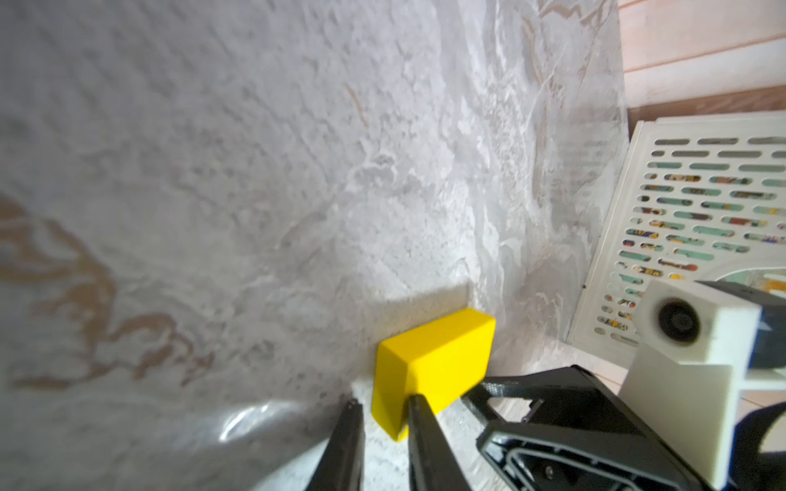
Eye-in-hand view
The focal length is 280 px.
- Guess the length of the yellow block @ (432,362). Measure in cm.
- 6.4 centimeters
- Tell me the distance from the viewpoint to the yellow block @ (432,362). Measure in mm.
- 97 millimeters
